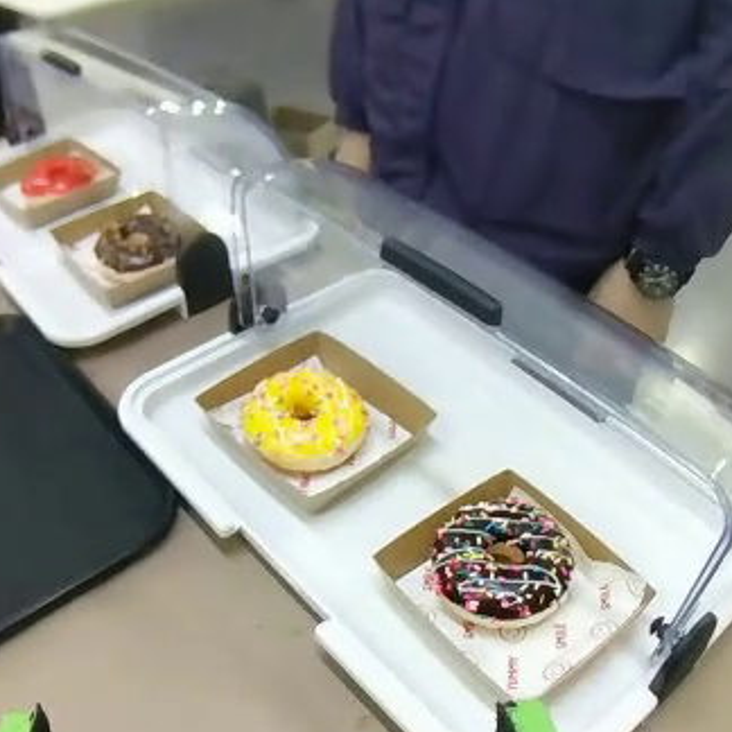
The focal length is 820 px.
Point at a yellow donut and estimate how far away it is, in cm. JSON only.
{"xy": [308, 421], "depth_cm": 63.3}
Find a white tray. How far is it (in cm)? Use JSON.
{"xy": [584, 462], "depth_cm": 61.6}
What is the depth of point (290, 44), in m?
3.33
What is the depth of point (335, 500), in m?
0.59
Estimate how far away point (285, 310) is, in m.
0.70
